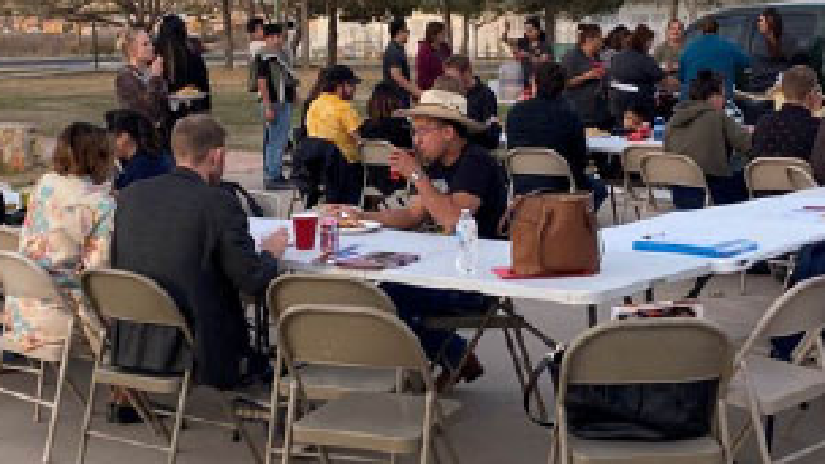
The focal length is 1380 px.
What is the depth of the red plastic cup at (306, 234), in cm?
509.4
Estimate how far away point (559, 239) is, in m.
4.395
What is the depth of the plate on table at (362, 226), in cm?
552.9
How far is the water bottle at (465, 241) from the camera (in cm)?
461.3
